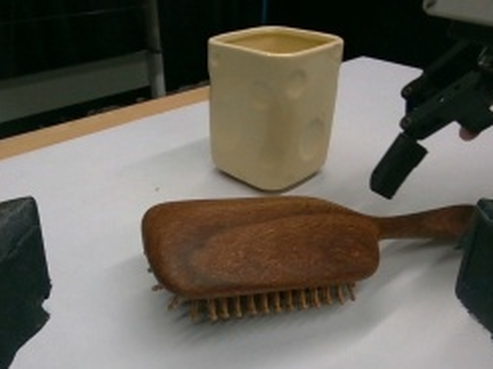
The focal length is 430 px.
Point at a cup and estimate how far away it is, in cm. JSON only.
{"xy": [274, 104], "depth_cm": 30.1}
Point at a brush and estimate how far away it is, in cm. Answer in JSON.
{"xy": [260, 240], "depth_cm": 23.6}
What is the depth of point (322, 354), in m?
0.223
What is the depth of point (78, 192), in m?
0.357
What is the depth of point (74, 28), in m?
1.867
